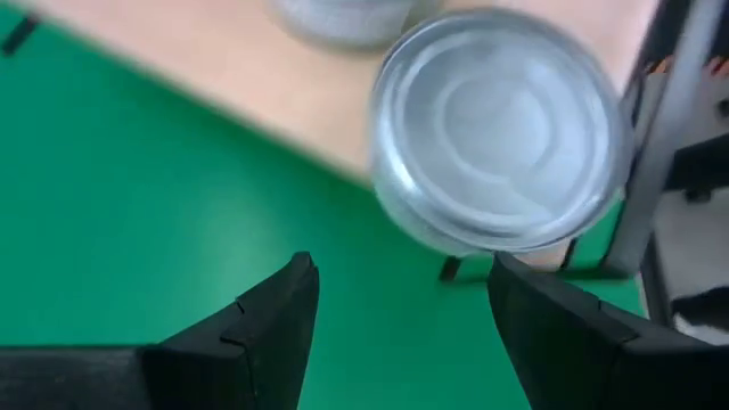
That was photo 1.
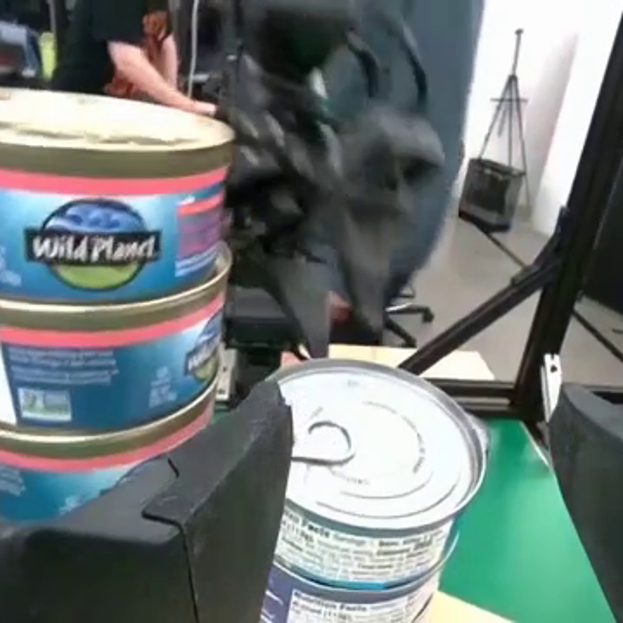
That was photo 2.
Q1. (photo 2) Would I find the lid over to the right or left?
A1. Left.

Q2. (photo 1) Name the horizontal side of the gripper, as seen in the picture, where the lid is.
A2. Right.

